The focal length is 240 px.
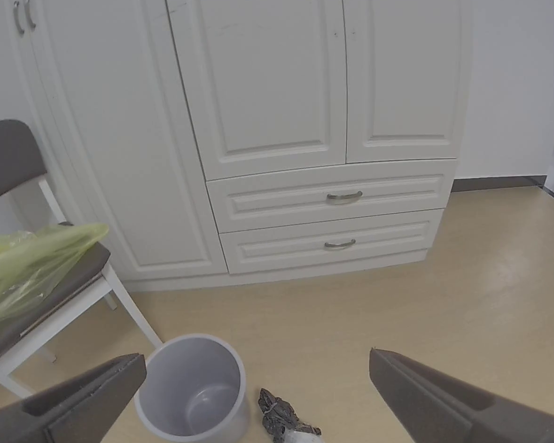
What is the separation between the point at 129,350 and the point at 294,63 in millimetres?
988

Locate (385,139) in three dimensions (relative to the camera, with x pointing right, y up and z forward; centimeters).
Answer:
(30.7, 23.0, 64.8)

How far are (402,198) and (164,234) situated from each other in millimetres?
786

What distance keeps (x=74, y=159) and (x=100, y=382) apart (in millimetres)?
780

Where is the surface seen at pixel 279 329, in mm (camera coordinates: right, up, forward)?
(12, -345, 744)

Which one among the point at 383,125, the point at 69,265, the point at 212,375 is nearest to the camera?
the point at 69,265

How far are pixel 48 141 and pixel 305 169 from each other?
77.1cm

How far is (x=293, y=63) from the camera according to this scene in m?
0.522

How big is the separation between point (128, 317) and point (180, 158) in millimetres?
646

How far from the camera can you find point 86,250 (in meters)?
0.432

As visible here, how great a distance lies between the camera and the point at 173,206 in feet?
2.276

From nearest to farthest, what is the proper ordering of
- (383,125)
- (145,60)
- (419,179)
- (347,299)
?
(145,60) < (383,125) < (419,179) < (347,299)

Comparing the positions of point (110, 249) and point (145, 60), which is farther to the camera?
point (110, 249)

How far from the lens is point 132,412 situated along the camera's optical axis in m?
0.497

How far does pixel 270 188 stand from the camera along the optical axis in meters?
0.694

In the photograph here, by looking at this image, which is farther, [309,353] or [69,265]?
[309,353]

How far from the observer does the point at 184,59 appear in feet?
1.591

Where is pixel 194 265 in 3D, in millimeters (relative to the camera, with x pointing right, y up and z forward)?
(-294, -157, 829)

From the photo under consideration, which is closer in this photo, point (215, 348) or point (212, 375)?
point (215, 348)

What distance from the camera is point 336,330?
2.380 ft

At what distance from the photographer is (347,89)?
0.567 m

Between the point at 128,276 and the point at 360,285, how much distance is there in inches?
35.24

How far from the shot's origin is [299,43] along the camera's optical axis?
499 mm
